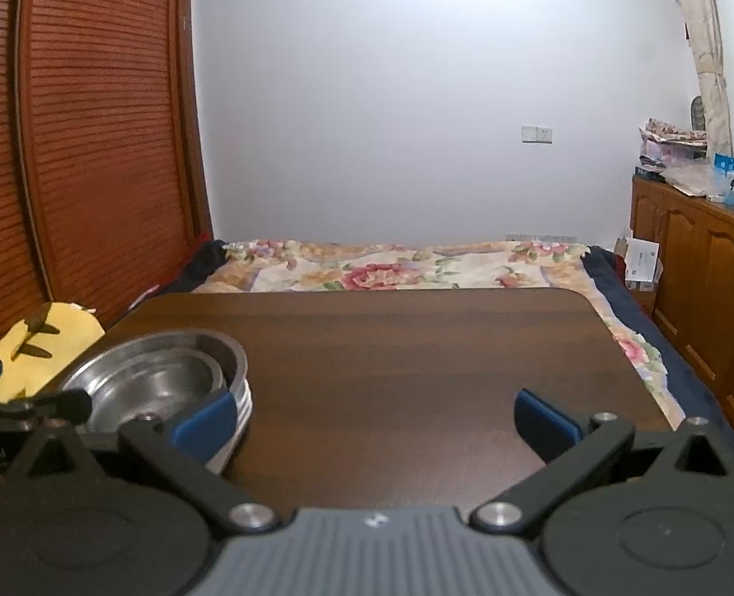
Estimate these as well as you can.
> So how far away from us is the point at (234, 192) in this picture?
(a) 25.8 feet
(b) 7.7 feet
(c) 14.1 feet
b
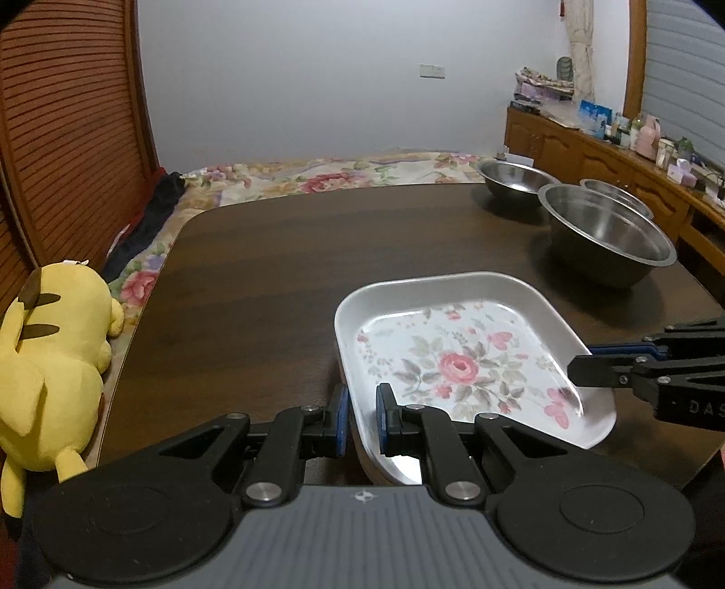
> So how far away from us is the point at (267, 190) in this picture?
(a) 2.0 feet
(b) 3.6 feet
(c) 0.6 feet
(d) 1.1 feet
b
